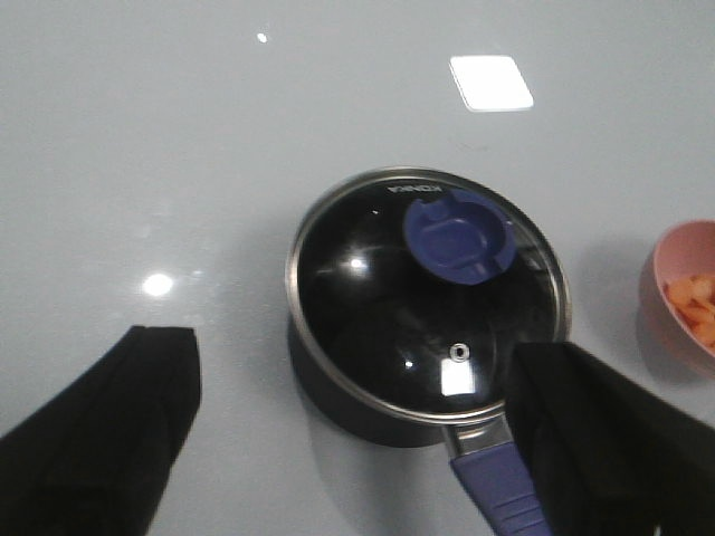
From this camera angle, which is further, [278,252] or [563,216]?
[563,216]

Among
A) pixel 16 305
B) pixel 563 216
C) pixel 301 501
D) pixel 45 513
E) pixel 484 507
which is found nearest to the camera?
pixel 45 513

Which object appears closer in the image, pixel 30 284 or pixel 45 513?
pixel 45 513

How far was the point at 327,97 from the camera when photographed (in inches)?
20.93

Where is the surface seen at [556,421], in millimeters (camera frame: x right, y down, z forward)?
(30, 27, 84)

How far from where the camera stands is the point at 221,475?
33.5cm

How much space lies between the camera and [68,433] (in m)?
0.074

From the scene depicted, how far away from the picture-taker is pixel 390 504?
34.1cm

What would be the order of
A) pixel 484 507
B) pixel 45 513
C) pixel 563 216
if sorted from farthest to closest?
pixel 563 216, pixel 484 507, pixel 45 513

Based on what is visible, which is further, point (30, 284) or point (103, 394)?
point (30, 284)

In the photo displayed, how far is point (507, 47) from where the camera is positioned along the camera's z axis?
0.629 m

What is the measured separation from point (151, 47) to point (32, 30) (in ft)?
0.349

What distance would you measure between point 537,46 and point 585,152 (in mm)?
166

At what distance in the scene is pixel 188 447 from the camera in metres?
0.339

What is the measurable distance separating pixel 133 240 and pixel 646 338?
0.404 meters

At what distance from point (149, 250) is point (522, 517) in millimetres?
303

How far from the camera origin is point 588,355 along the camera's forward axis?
95 mm

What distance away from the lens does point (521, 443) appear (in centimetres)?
9.7

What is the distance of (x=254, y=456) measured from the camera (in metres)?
0.344

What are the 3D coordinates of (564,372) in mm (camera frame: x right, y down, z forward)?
(35, 22, 94)

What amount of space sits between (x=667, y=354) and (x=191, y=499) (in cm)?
36.2

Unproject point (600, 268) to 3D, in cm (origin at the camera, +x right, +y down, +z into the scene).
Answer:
(20.6, 2.1, 46.9)

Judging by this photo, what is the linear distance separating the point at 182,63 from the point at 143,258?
21.8 centimetres
